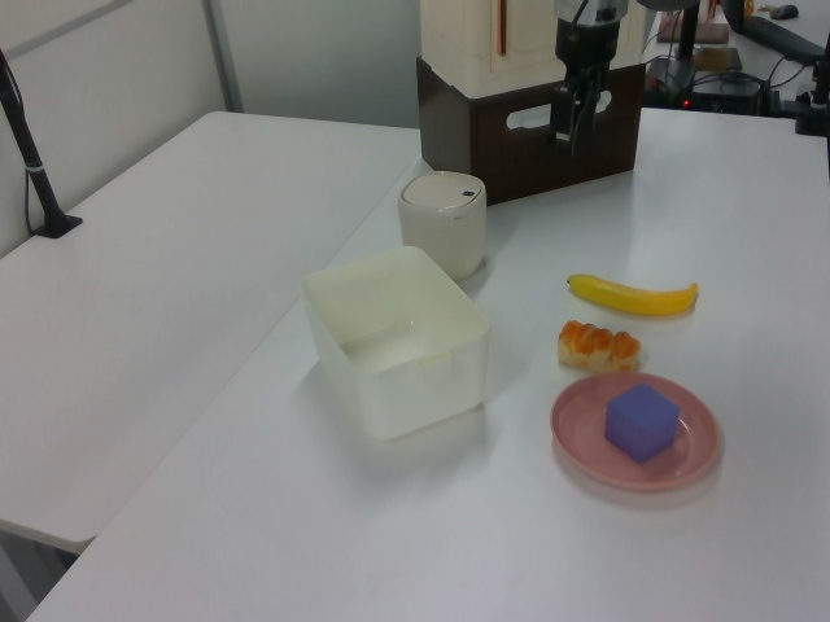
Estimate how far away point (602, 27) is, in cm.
94.7
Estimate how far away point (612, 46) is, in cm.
96.2
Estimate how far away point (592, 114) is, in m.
1.081
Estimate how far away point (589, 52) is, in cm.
95.4
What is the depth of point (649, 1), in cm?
81.6
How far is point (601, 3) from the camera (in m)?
0.906
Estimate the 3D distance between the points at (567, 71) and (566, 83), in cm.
1.5
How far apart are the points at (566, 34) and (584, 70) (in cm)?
5.1
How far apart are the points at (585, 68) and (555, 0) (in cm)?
8.7
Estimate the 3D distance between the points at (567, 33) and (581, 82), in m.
0.064
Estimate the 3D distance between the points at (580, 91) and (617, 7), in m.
0.112
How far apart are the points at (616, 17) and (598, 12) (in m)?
0.027
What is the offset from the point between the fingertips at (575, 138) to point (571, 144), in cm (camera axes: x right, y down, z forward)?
-1.3, 1.7, -3.7
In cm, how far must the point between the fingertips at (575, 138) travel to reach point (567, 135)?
5.6
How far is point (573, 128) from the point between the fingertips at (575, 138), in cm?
6.2
